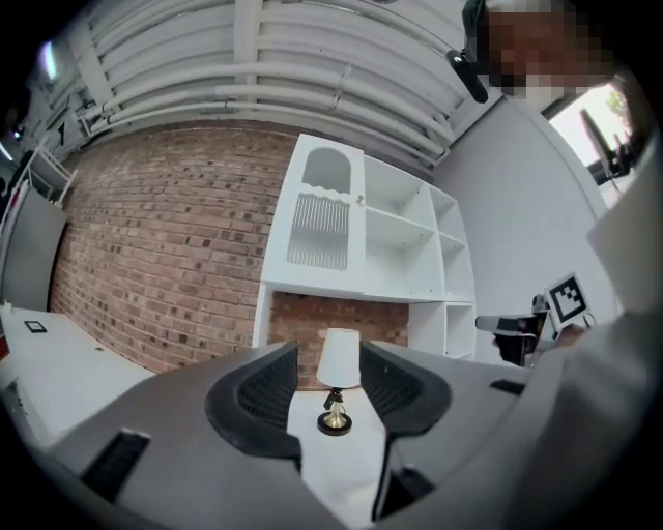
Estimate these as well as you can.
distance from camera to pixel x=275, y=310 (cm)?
68.0 cm from the camera.

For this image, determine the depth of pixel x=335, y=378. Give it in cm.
42.4 cm or so.

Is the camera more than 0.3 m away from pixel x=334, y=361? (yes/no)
yes

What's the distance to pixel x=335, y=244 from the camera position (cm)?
That's 48.1 cm.

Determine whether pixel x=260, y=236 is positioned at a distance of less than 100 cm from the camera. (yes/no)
yes

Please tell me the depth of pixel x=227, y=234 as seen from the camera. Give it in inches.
Approximately 27.6 in.

